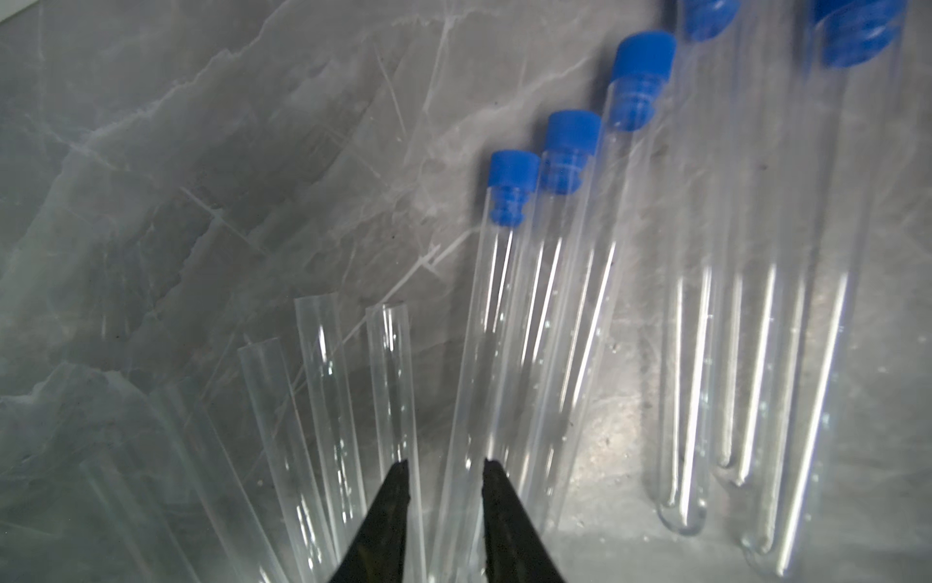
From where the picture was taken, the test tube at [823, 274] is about 9.4 centimeters away.
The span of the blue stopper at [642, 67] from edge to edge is 1.5 centimeters.
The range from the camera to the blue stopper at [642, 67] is 8.9 centimeters.
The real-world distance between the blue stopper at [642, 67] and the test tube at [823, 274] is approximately 7.7 centimeters.
